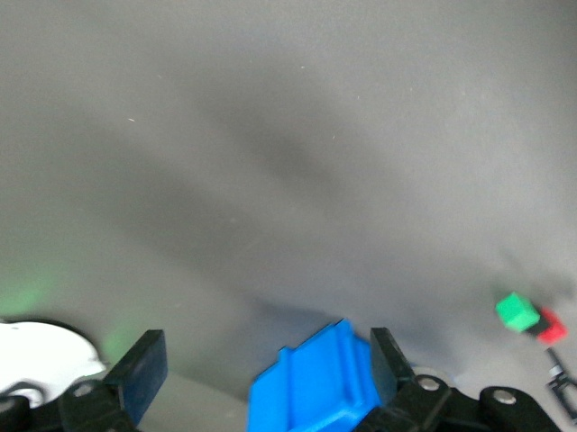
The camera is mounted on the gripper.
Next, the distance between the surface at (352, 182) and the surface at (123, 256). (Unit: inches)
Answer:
12.6 inches
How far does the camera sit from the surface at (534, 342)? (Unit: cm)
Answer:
60.1 centimetres
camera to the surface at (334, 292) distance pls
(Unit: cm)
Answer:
51.7 centimetres
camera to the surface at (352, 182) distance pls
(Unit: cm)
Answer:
40.9 centimetres
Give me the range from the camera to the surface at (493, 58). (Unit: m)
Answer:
0.330 metres
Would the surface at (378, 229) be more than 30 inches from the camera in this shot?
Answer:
no
